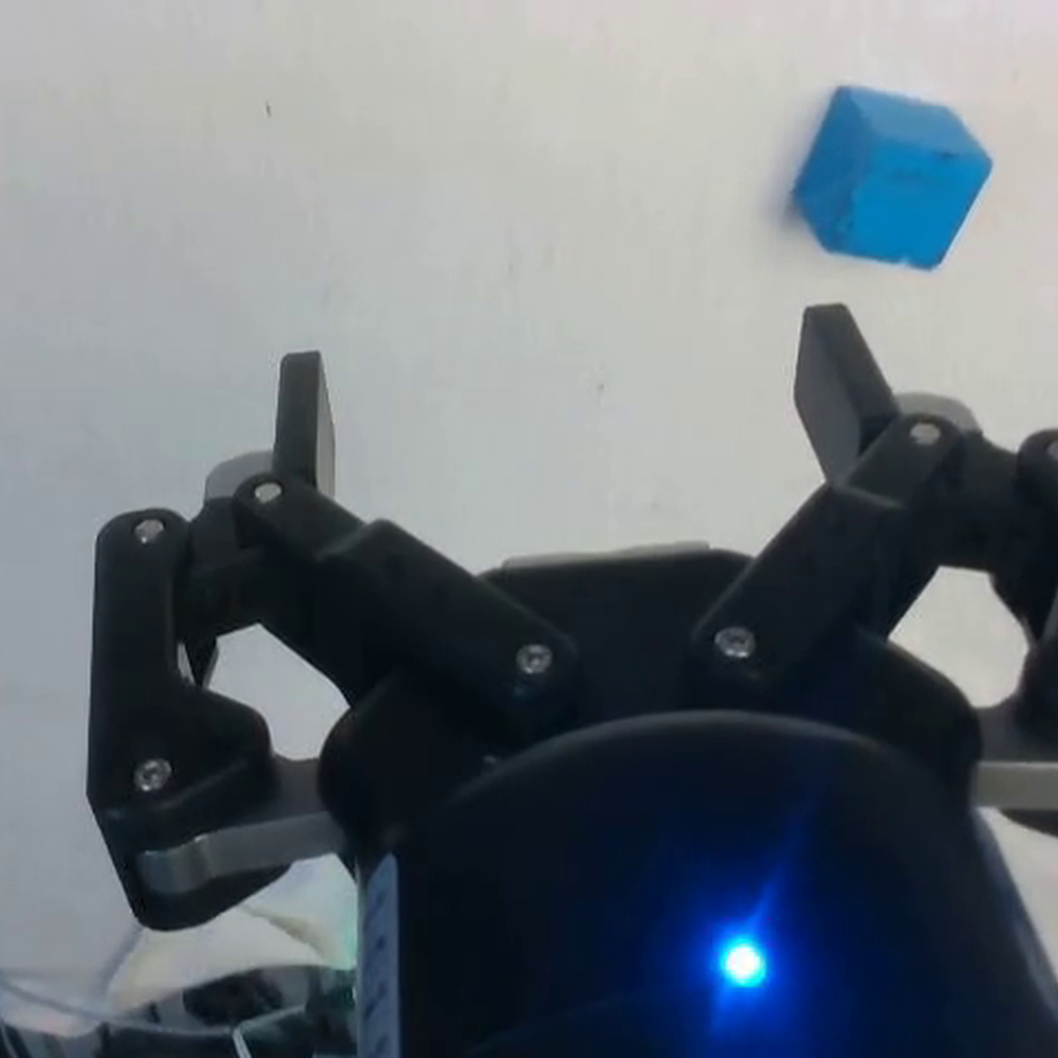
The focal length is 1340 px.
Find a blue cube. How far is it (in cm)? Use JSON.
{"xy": [893, 175], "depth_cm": 51.7}
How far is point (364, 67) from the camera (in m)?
0.529
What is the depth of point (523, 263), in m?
0.589
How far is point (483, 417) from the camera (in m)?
0.641
